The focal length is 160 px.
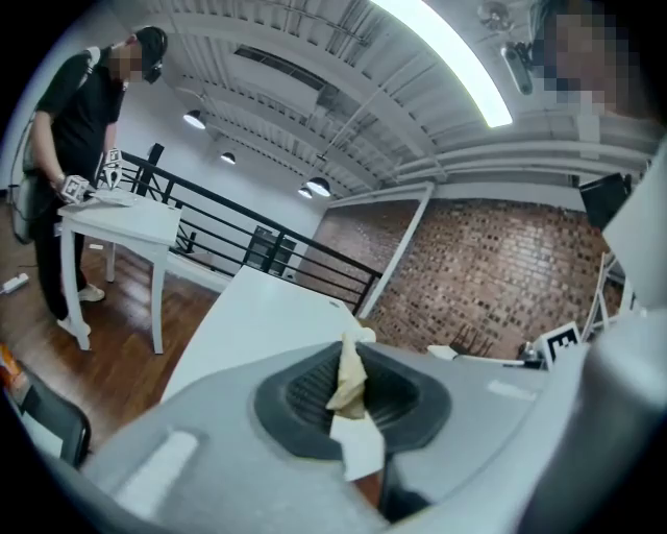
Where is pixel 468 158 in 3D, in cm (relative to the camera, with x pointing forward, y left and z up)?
(141.5, -160.4, 134.6)

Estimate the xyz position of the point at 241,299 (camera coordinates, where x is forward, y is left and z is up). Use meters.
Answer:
(0.448, 0.319, -0.113)

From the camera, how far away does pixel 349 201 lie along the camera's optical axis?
183.46 inches

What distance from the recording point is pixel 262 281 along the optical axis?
65.0cm

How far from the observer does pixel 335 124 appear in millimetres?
1911

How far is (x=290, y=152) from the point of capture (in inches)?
159.01

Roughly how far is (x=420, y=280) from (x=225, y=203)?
7.710 ft

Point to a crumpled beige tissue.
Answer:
[349, 377]

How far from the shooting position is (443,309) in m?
1.428

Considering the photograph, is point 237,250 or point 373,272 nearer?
point 373,272

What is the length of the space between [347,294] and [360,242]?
115.1cm

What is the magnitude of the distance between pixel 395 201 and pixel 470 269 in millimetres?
1977

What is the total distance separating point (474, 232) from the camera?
1389 millimetres

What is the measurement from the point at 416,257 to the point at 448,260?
45.8 centimetres

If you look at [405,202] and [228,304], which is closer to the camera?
[228,304]

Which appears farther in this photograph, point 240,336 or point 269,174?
point 269,174

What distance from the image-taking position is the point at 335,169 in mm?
4099

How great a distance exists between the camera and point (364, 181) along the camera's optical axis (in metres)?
3.346
